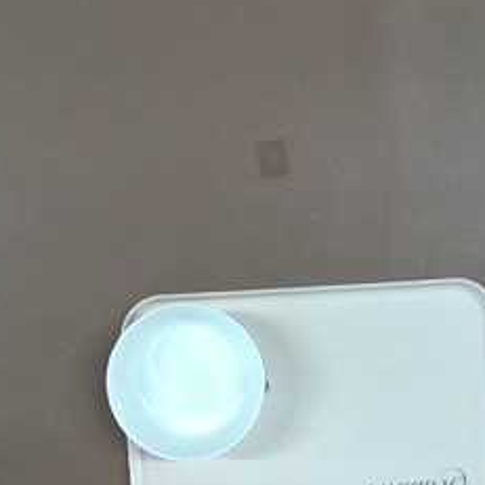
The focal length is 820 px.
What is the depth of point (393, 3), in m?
0.65
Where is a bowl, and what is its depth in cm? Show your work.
Position in the image: (185, 378)
Edges: (107, 394), (262, 368)
Size in the image = √((262 − 107)² + (394 − 368)²) = 157 px
Actual size ≈ 12.0 cm
Distance = focal length × actual size / size in the image = 820 × 12.0 / 157 = 62.7 cm
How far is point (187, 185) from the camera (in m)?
0.66
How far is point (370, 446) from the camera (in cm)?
66.9
